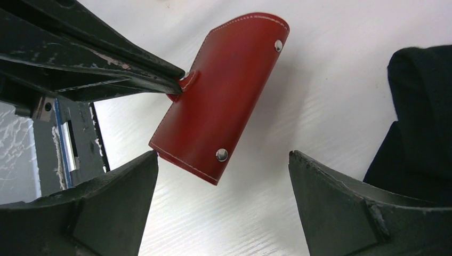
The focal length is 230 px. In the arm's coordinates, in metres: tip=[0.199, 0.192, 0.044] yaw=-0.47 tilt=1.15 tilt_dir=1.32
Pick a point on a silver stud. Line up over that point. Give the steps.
Silver stud: pixel (222, 153)
Going straight down, the gripper lands at: (222, 154)
Offset right in the image ≈ 0.011 m
Offset up in the image ≈ -0.001 m
Image right, in the arm's axes = (cos(yaw), sin(yaw)) = (cos(-0.47), sin(-0.47)) = (0.892, -0.453)
Image up, in the arm's axes = (-sin(yaw), cos(yaw)) = (0.453, 0.892)
Move = offset right × image right + offset up × image up = 0.011 × (0.892, -0.453) + (-0.001) × (0.453, 0.892) = (0.009, -0.006) m
Target = tip + move = (0.199, 0.192) + (0.009, -0.006) = (0.208, 0.186) m
Distance to move = √(0.009² + (-0.006)²) = 0.011 m
Already lined up (within 0.02 m)? 0.011 < 0.02, so yes
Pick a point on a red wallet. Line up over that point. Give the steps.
Red wallet: pixel (193, 141)
Going straight down, the gripper lands at: (222, 154)
Offset right in the image ≈ -0.005 m
Offset up in the image ≈ 0.005 m
Image right, in the arm's axes = (cos(yaw), sin(yaw)) = (cos(-0.47), sin(-0.47)) = (0.892, -0.453)
Image up, in the arm's axes = (-sin(yaw), cos(yaw)) = (0.453, 0.892)
Move = offset right × image right + offset up × image up = -0.005 × (0.892, -0.453) + 0.005 × (0.453, 0.892) = (-0.002, 0.007) m
Target = tip + move = (0.199, 0.192) + (-0.002, 0.007) = (0.197, 0.199) m
Distance to move = √((-0.002)² + 0.007²) = 0.007 m
Already lined up (within 0.02 m)? 0.007 < 0.02, so yes
